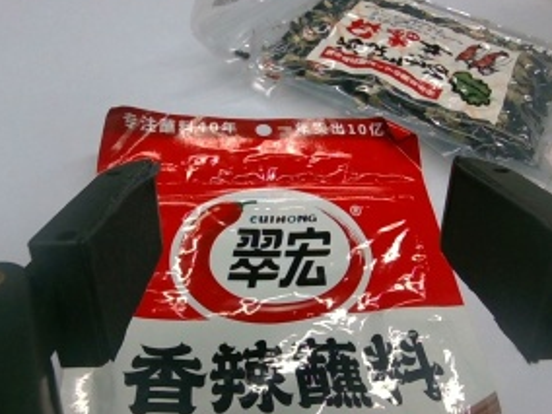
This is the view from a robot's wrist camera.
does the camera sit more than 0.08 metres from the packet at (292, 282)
yes
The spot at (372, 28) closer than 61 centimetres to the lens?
yes
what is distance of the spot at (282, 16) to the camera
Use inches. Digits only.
11.5
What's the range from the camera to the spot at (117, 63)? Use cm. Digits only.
26.8
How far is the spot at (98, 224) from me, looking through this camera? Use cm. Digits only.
7.5
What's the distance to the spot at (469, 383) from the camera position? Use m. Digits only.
0.153
